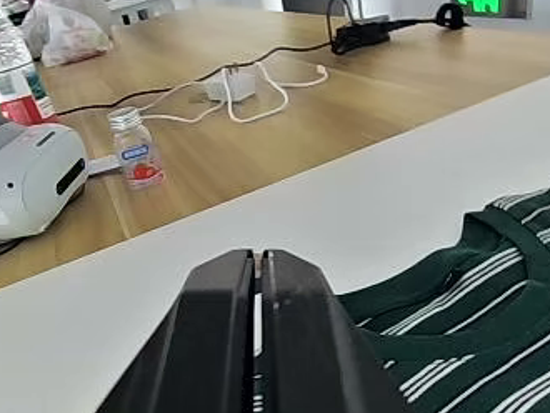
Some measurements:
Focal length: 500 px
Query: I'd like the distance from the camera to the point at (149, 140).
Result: 53.4 centimetres
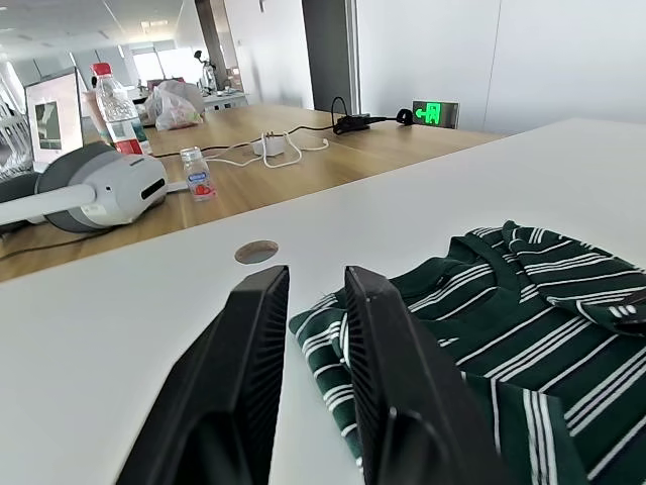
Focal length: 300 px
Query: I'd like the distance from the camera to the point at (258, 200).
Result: 48.9 centimetres
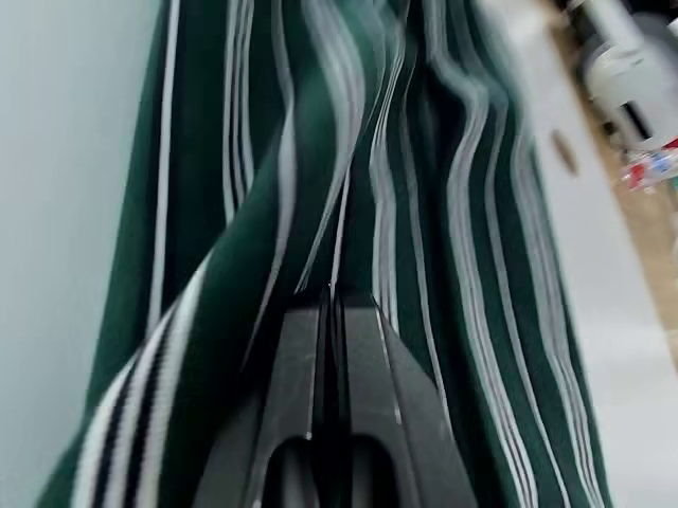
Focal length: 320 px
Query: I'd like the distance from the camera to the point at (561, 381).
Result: 16.3 centimetres
